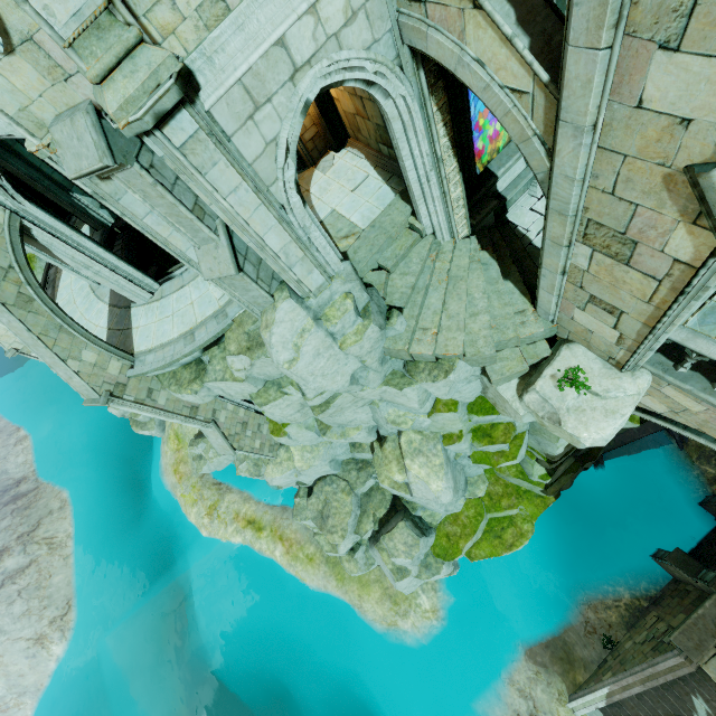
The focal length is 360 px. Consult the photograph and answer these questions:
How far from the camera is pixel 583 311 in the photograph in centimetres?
807

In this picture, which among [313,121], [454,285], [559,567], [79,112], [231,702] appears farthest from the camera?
[231,702]

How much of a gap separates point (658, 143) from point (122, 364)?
14388 mm

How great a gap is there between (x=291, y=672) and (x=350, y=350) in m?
24.8

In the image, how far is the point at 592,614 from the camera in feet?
55.1

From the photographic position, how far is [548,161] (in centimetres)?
567

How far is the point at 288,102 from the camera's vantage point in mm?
5609

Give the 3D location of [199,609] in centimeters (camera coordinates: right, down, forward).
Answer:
(-1126, 1787, 2547)

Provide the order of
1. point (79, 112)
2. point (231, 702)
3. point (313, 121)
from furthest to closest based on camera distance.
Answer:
point (231, 702) → point (313, 121) → point (79, 112)

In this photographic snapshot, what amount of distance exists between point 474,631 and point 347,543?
8.33 m

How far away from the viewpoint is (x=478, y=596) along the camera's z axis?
19.3 m

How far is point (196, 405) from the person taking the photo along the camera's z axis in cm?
1507

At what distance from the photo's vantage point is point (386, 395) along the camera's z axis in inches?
466

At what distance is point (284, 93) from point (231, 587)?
2897 centimetres

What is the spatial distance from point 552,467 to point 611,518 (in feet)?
20.9

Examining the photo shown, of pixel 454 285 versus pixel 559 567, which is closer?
pixel 454 285

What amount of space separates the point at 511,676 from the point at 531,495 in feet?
28.7

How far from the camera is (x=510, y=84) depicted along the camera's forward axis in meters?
5.16

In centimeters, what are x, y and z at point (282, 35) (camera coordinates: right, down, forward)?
(-106, -452, 502)

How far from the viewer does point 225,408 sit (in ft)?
54.5

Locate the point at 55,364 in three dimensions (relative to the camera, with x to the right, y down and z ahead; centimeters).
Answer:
(-908, 18, 1074)

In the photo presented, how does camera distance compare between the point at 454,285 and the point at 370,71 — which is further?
the point at 454,285

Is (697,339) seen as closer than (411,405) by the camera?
Yes
